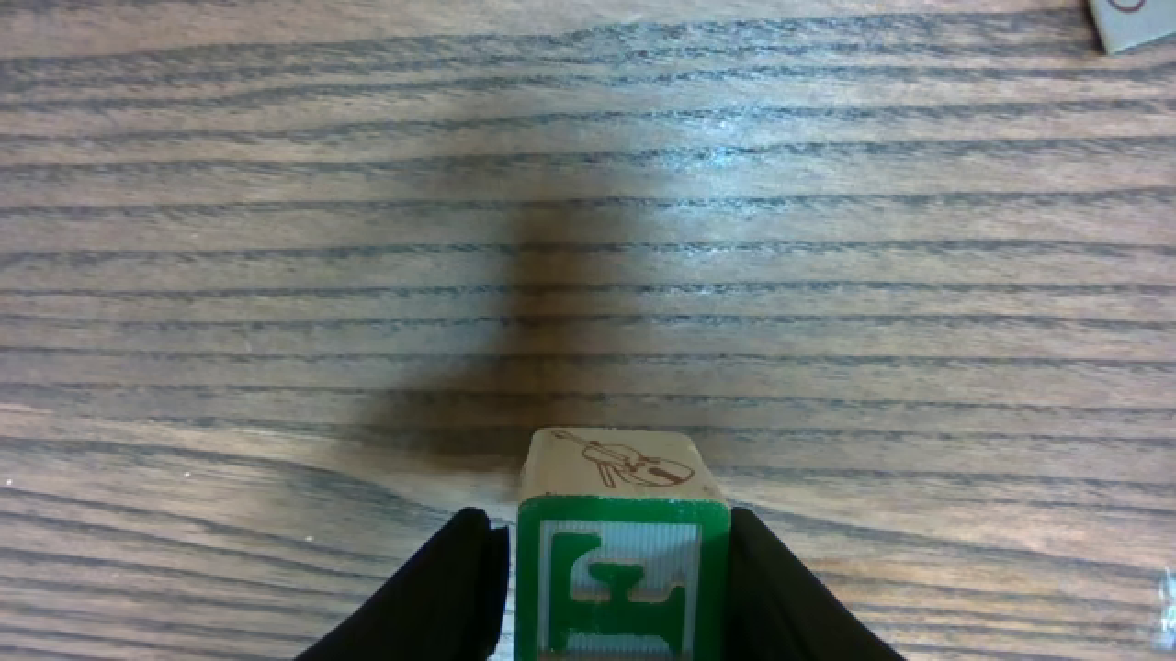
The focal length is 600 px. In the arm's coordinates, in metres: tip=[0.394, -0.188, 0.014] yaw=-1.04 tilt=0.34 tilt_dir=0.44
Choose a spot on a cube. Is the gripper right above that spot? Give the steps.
Cube: at (621, 507)
Where the gripper would land: (583, 542)
Error right in the picture ≈ 0.005 m
Error up in the picture ≈ 0.012 m
Picture right, in the arm's axes = (cos(yaw), sin(yaw)) = (cos(-1.04), sin(-1.04)) = (0.506, -0.862)
Picture up, in the arm's axes = (-sin(yaw), cos(yaw)) = (0.862, 0.506)
Move = error right × picture right + error up × picture up = 0.005 × (0.506, -0.862) + 0.012 × (0.862, 0.506) = (0.013, 0.002) m
Goal = tip + move = (0.394, -0.188) + (0.013, 0.002) = (0.407, -0.186) m
Length of the move = √(0.013² + 0.002²) = 0.013 m
Lined up (within 0.02 m)? 0.013 < 0.02, so yes
